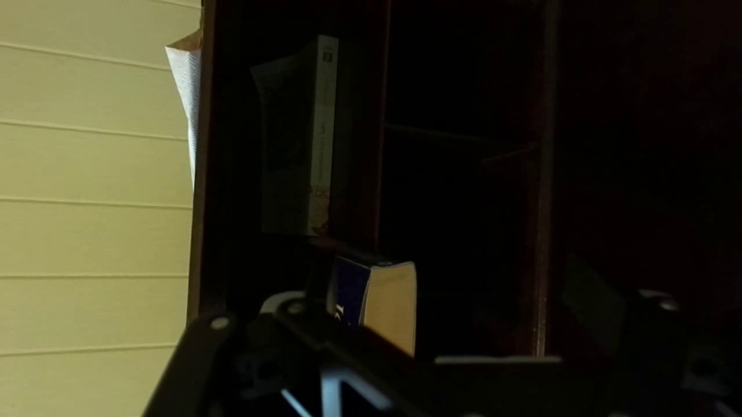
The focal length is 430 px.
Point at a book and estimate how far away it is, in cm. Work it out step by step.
Location: (294, 79)
Endpoints: (286, 233), (294, 54)
Apparent size = sqrt((294 - 286)**2 + (233 - 54)**2) = 179 px
Physical size ~ 19.1 cm
Distance = focal length * physical size / apparent size = 430 * 19.1 / 179 = 45.9 cm
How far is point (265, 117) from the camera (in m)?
0.501
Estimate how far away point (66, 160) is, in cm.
46.2
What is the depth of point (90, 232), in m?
0.469
